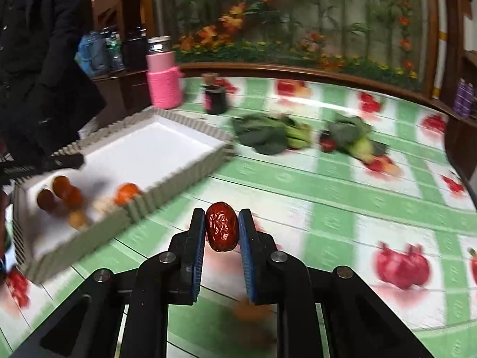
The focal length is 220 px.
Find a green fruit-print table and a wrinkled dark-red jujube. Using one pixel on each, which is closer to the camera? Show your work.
Green fruit-print table: pixel (337, 203), depth ~ 23.7 cm
Wrinkled dark-red jujube: pixel (222, 226), depth ~ 11.1 cm
Compare the depths: 11.1 < 23.7
Closer to the camera: wrinkled dark-red jujube
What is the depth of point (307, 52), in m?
1.041
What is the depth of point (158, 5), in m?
1.144
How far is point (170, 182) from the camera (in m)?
0.246
